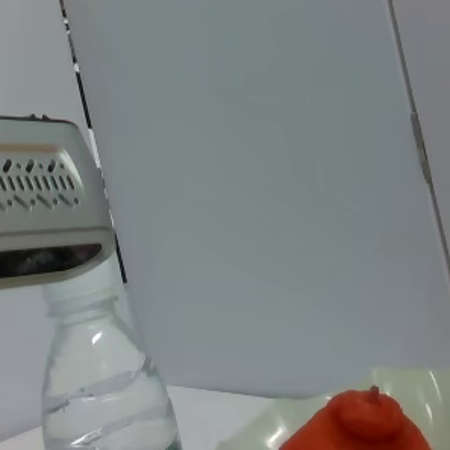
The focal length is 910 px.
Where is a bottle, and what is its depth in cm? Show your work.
Pixel: (111, 434)
Edge pixels: (42, 406), (162, 382)
Size in pixels = √((162 − 42)² + (406 − 382)²) = 122 px
Real size ≈ 5.5 cm
Distance from the camera = focal length × real size / size in pixels = 910 × 5.5 / 122 = 41.0 cm
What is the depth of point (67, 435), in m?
0.404
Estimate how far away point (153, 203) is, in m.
0.890
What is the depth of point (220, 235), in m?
0.817
